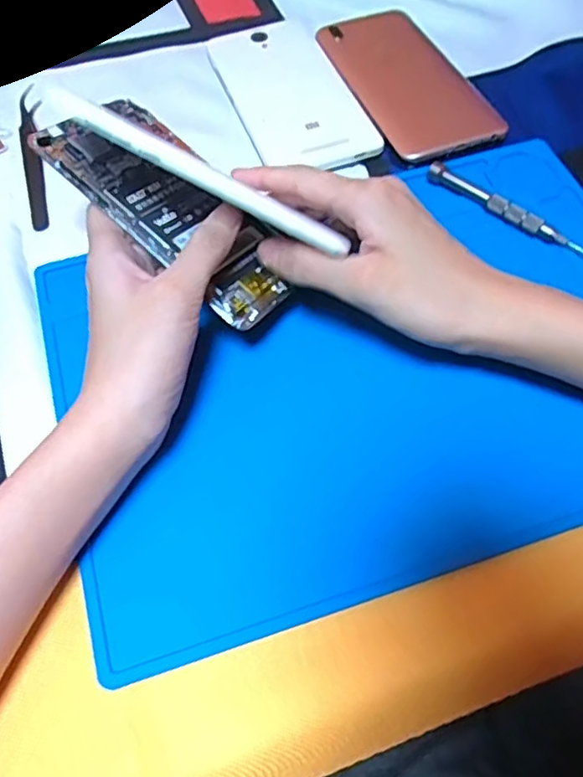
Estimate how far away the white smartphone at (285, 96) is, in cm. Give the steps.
Edges: (260, 27), (333, 169)
True size across the view ≈ 10.7 cm
Size in pixels = √((333 − 260)² + (169 − 27)²) = 160 px
Focal length ≈ 620 px
Distance from the camera = focal length × true size ÷ size in pixels = 620 × 10.7 ÷ 160 = 41.5 cm
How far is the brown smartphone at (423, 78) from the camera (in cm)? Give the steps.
Edges: (318, 31), (507, 132)
True size across the view ≈ 14.6 cm
Size in pixels = √((507 − 318)² + (132 − 31)²) = 214 px
Distance from the camera = focal length × true size ÷ size in pixels = 620 × 14.6 ÷ 214 = 42.3 cm
